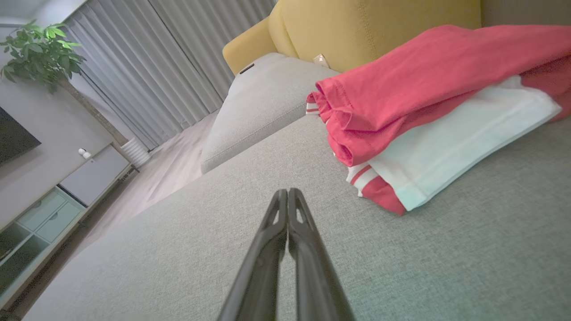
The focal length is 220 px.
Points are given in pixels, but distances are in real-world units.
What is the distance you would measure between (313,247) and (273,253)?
13 millimetres

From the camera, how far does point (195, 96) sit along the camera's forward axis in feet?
11.658

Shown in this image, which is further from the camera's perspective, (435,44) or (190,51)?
(190,51)

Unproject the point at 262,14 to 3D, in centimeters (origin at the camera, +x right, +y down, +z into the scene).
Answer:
(-33.1, -237.5, 312.0)

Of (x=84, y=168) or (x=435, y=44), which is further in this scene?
(x=84, y=168)

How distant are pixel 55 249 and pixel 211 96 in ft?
9.116

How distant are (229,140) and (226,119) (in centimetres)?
18.1

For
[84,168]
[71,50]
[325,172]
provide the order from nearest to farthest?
[325,172] < [84,168] < [71,50]

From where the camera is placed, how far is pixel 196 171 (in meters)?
1.753

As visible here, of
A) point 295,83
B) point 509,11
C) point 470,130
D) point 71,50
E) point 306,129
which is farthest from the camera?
point 71,50

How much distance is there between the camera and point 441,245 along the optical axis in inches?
5.65

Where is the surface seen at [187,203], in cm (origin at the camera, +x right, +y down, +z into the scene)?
(-16.6, 4.2, 37.1)

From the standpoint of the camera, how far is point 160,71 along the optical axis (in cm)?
330.6

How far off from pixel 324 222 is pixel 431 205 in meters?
0.084

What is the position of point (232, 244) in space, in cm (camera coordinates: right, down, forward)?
(-5.7, 7.0, 23.2)

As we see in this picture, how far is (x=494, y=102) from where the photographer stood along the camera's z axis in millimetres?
156

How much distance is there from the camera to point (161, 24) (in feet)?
9.879

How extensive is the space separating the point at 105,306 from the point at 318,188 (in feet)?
0.999

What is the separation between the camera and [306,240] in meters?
0.074

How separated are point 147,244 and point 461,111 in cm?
40.9

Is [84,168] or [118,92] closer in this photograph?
[84,168]

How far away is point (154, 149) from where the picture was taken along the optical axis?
12.525ft

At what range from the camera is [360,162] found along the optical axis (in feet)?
0.538
